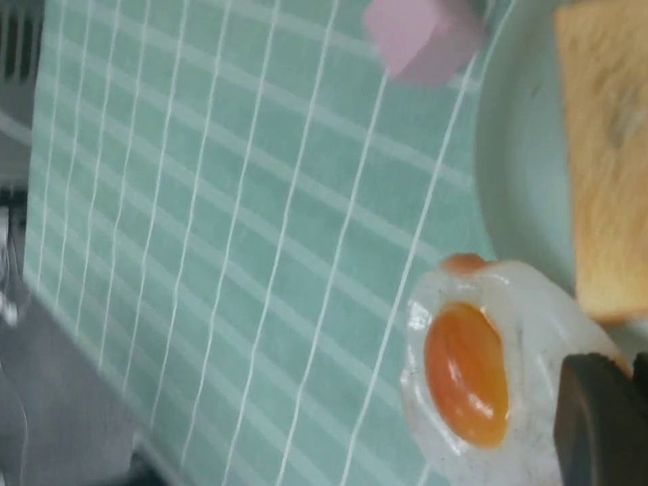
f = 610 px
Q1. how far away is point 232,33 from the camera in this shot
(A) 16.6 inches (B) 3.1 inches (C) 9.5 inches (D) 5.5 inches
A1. A

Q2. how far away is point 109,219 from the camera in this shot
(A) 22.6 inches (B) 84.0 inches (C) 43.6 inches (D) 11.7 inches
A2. A

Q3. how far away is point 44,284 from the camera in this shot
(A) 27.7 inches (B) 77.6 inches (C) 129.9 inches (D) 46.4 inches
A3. A

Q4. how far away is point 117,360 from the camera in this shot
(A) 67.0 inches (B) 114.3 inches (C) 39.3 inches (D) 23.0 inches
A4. D

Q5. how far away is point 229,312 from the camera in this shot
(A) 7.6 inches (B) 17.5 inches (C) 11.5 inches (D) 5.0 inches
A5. B

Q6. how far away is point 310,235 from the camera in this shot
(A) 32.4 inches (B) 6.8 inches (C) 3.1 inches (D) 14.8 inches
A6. D

